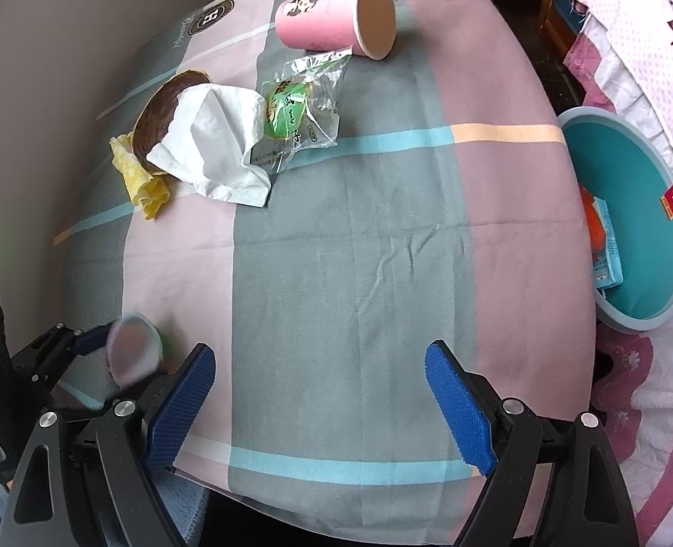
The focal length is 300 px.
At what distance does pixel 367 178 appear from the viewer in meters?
0.19

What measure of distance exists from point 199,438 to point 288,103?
0.25 metres

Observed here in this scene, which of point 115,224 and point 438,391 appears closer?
point 438,391

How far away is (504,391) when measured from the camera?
5.68 inches

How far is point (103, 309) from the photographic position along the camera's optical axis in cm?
23.5

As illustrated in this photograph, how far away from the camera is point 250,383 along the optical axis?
0.18m

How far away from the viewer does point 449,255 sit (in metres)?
0.17

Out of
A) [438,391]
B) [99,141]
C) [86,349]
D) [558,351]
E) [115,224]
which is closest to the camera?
[438,391]

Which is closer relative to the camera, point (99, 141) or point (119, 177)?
point (119, 177)

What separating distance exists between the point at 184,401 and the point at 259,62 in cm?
29.6

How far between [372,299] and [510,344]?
87mm

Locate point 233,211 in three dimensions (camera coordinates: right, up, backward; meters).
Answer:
(-0.076, 0.045, -0.209)

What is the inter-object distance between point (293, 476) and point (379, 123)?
0.25 m

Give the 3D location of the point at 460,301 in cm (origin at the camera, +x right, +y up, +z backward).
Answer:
(7.1, -1.6, -16.0)

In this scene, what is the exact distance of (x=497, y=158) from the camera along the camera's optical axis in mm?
167

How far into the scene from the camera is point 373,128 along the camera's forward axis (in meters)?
0.19

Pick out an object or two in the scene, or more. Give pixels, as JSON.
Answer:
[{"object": "teal bin", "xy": [628, 225]}]

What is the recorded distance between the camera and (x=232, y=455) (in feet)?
0.57
